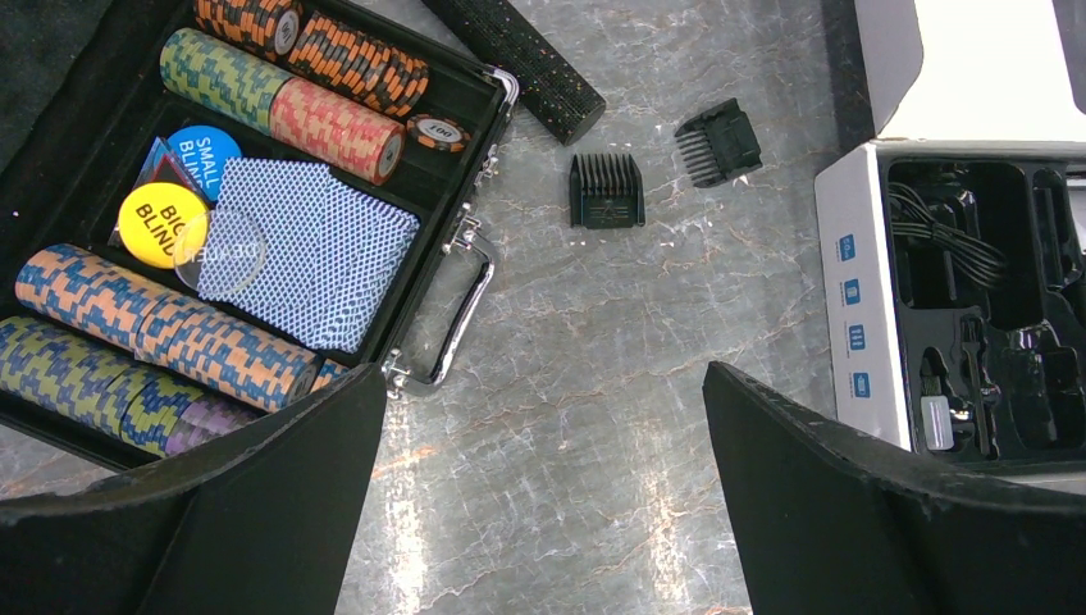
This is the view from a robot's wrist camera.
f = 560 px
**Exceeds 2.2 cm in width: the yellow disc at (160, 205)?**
Yep.

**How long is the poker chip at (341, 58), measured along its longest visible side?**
Roughly 7.7 cm.

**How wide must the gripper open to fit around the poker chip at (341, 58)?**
Roughly 3.8 cm.

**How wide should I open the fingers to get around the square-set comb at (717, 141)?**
Roughly 4.7 cm.

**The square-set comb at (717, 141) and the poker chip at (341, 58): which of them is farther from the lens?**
The square-set comb.

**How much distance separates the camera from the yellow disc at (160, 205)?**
Roughly 31.9 cm.

